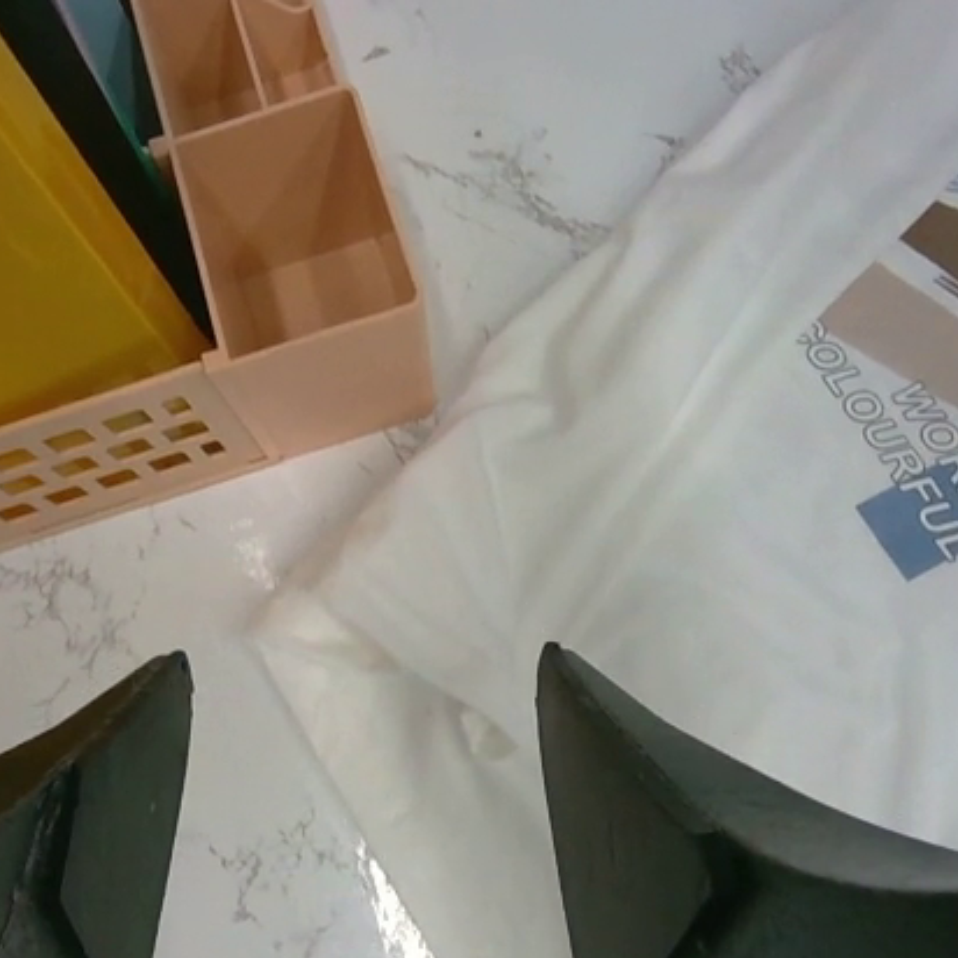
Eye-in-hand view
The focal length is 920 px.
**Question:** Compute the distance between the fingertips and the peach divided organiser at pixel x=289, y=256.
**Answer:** 25.7cm

